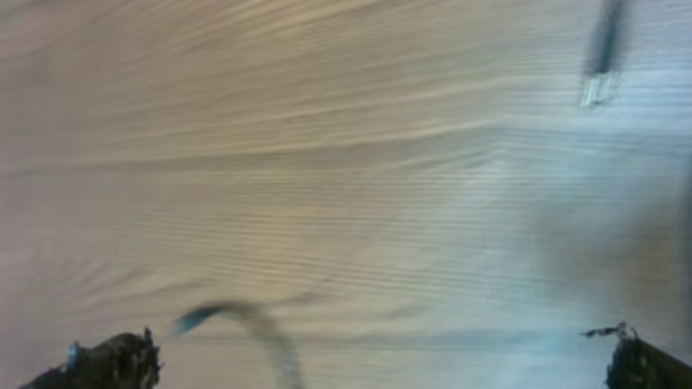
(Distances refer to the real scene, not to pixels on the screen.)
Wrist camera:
Operator: dist pixel (656, 248) to pixel (166, 198)? A rough figure will do.
Robot: approx. 34 cm
Operator: How do pixel (133, 51) and pixel (447, 378) compare, which is closer to the camera?
Robot: pixel (447, 378)
Operator: Work out how much farther pixel (166, 198) lies from the camera than pixel (656, 248) does. A rough figure will do.
Robot: approx. 19 cm
Operator: Say how far pixel (498, 196) is from pixel (133, 51). A rough figure will do.
Robot: approx. 33 cm
Operator: How far from the camera would you say pixel (446, 238) is? A rough figure will do.
Robot: approx. 25 cm
Operator: Along the viewing direction, how far away is pixel (498, 196)? A rough figure will do.
Robot: approx. 24 cm
Operator: I need to know if pixel (488, 268) is closer than 40 cm to the camera.
Robot: yep
Operator: How distant is pixel (446, 238) from pixel (488, 268)? A rough figure will do.
Robot: approx. 3 cm
